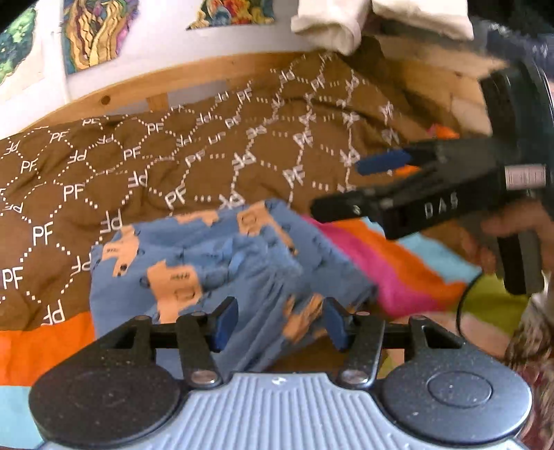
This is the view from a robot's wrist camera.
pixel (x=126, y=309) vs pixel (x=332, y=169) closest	pixel (x=126, y=309)
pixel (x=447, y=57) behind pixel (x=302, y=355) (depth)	19.4 cm
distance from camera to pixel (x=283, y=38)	53.0 cm
